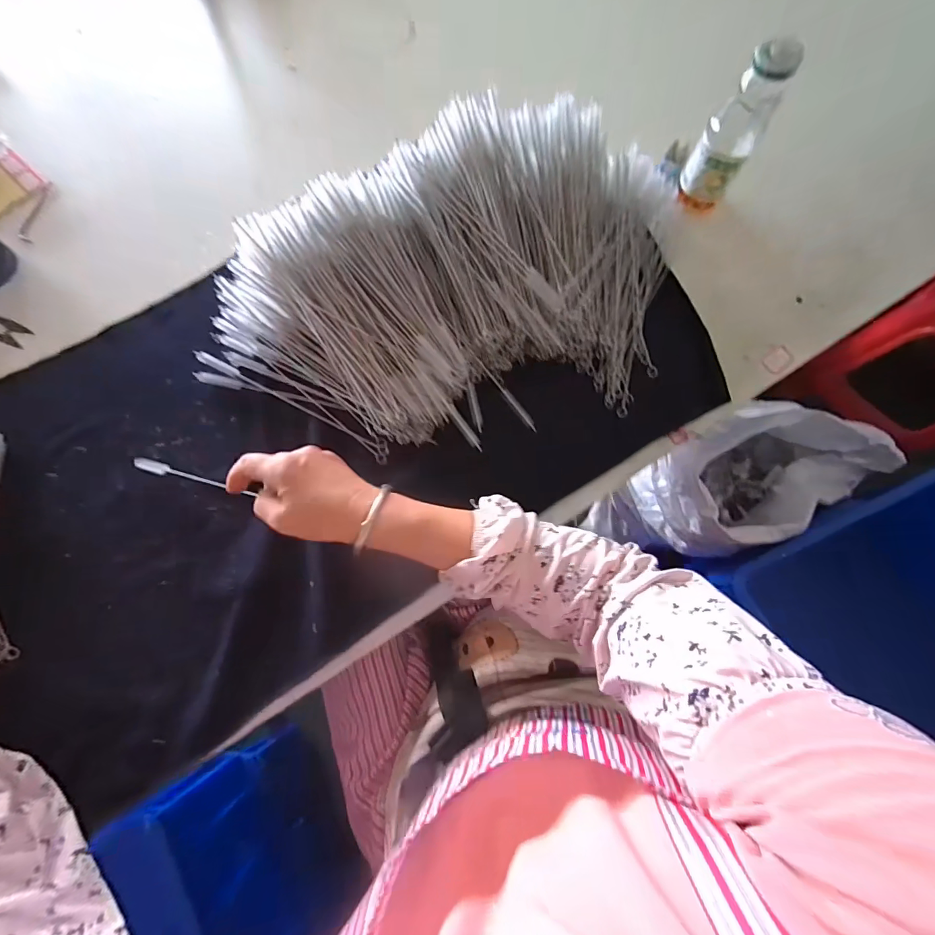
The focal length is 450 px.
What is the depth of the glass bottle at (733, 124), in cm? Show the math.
Edge pixels: (791, 37), (688, 207)
Real span ≈ 22.5 cm
Span in the image = sqrt((791 - 688)^2 + (207 - 37)^2) = 199 px
Depth = focal length * real span / span in the image = 450 * 22.5 / 199 = 50.9 cm
